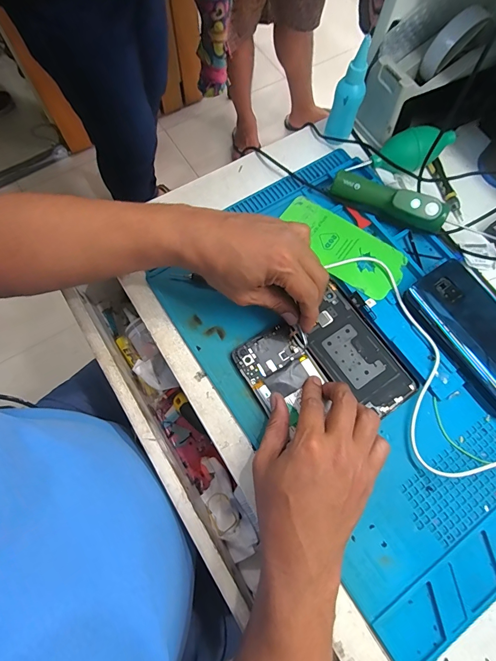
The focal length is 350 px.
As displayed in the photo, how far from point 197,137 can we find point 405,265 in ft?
4.669

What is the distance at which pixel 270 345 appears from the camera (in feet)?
1.251

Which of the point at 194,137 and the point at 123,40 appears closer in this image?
the point at 123,40

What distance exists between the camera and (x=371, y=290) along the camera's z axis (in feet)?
1.327

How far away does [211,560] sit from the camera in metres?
0.340

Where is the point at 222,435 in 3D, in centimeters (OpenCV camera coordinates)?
(-2.6, 10.6, 36.0)

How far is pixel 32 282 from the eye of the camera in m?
0.344

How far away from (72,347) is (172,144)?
3.152 feet

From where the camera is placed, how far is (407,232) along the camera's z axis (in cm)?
43.6

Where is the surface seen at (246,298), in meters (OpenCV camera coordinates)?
(-0.002, -0.030, 0.336)

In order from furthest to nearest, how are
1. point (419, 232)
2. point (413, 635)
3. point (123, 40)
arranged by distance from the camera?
point (123, 40) > point (419, 232) > point (413, 635)

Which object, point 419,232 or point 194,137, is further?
point 194,137

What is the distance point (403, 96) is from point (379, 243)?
0.175 meters

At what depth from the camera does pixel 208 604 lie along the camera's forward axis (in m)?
0.456

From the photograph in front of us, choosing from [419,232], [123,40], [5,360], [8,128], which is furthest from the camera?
[8,128]

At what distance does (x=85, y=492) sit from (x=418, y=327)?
0.364m

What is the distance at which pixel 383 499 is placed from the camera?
34.2 cm

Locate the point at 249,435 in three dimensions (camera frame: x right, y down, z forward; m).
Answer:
(0.002, 0.107, 0.360)

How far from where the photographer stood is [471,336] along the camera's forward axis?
0.373 metres

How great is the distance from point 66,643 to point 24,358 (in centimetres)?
112.6

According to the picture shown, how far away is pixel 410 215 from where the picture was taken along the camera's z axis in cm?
41.4

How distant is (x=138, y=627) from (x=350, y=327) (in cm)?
32.1

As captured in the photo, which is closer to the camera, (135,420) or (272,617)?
(272,617)
